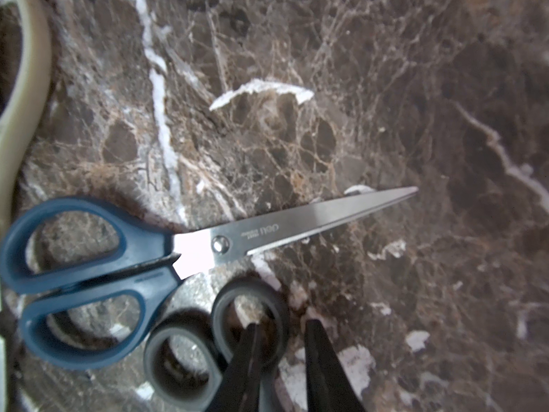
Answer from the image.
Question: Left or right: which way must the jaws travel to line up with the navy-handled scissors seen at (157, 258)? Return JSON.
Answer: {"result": "left"}

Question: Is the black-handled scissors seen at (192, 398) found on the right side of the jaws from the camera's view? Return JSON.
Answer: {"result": false}

